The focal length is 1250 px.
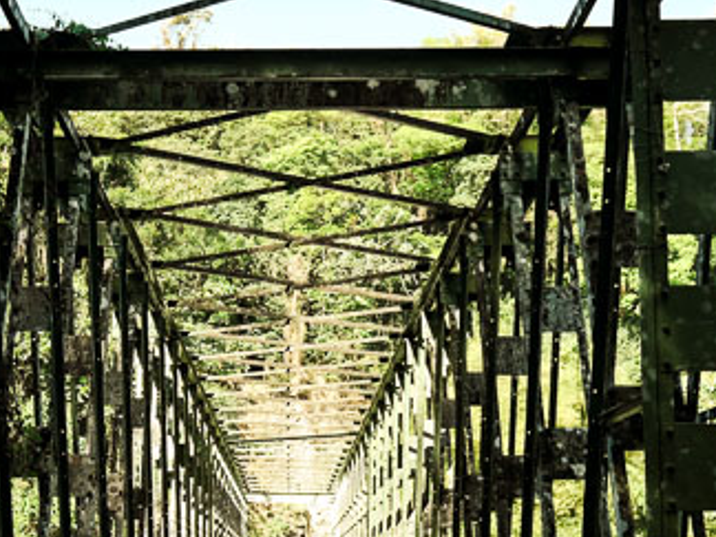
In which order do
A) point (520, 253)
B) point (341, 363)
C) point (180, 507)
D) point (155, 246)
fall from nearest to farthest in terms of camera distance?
1. point (520, 253)
2. point (180, 507)
3. point (341, 363)
4. point (155, 246)

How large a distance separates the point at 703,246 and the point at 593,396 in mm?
1150

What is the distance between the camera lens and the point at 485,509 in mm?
12036

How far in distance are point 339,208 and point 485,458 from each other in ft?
89.4

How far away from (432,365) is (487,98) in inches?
360

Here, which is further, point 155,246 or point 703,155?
point 155,246

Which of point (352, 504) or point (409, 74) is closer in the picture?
point (409, 74)

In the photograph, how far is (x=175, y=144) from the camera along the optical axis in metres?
47.0

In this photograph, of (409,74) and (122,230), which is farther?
(122,230)

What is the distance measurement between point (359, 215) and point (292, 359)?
13748 mm

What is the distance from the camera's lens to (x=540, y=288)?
981cm

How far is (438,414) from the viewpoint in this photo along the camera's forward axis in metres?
17.2

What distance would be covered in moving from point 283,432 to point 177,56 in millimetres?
31265

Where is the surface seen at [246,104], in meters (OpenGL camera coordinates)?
(-0.84, 1.22, -9.48)

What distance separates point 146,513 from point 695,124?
192 feet

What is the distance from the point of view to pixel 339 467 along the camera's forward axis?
4813cm

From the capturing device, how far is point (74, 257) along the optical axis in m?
11.7

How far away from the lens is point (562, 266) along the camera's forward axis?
10.3m

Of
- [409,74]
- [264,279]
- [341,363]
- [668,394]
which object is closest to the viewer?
[668,394]

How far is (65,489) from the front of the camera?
9.83 meters

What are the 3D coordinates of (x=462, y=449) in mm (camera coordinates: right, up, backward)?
(1214, -2112, -14573)

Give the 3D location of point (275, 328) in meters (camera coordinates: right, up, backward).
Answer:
(-1.56, -1.12, -23.42)

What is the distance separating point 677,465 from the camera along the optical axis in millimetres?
6328
